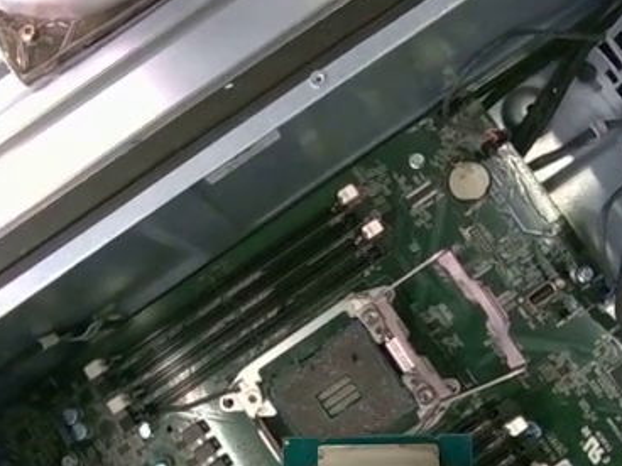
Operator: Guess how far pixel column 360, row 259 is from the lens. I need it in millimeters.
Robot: I'd say 331 millimeters.
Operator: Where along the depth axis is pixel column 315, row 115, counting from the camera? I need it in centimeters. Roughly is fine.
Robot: Its depth is about 24 centimeters.
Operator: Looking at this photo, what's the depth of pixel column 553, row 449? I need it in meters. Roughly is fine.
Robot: It's about 0.32 meters away.
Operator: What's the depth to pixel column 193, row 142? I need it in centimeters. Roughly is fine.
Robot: It's 19 centimeters away.
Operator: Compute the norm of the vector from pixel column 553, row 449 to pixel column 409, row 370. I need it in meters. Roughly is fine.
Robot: Around 0.08 meters, point to point.
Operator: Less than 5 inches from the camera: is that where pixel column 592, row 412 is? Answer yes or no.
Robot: No
